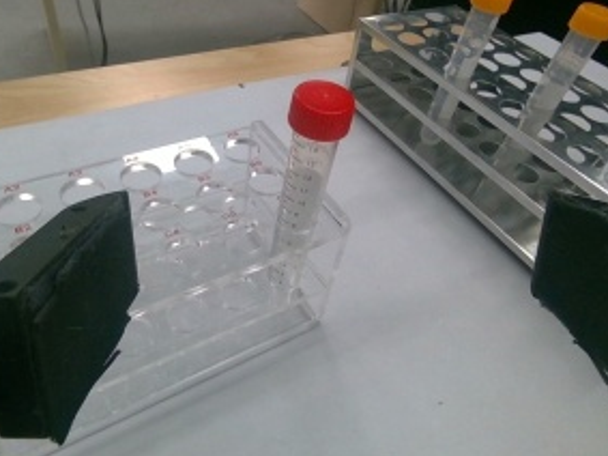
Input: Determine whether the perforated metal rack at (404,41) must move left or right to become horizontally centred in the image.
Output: left
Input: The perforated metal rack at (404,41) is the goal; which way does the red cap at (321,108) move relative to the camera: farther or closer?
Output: farther
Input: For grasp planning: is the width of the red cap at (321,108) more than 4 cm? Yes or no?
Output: No.
